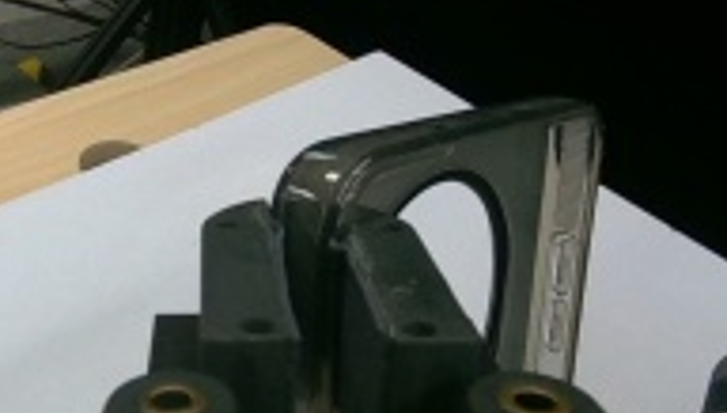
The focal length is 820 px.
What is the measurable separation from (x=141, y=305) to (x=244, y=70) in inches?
10.78

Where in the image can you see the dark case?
(547, 217)

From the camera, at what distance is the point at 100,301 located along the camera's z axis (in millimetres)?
384

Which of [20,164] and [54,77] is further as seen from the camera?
[54,77]

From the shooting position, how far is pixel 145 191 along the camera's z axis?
1.491 ft

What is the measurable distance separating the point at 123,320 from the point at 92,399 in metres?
0.049

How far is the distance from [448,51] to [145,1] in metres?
0.611

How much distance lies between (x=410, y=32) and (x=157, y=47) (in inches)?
22.16

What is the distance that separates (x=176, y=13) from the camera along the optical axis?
1.510 meters

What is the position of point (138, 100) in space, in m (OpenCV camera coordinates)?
(-0.156, -0.074, 0.553)

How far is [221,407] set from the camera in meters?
0.070

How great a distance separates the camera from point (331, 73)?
61.0 centimetres

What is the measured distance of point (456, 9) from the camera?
118.8 cm

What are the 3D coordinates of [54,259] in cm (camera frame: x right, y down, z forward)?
(-15.6, 2.7, 39.6)

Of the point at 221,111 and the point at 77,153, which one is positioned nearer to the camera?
the point at 77,153

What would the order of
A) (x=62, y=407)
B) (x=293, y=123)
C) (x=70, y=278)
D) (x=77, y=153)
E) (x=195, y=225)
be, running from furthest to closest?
(x=293, y=123) > (x=77, y=153) > (x=195, y=225) > (x=70, y=278) > (x=62, y=407)

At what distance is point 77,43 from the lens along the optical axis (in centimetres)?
173.4

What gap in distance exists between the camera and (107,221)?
0.428 meters
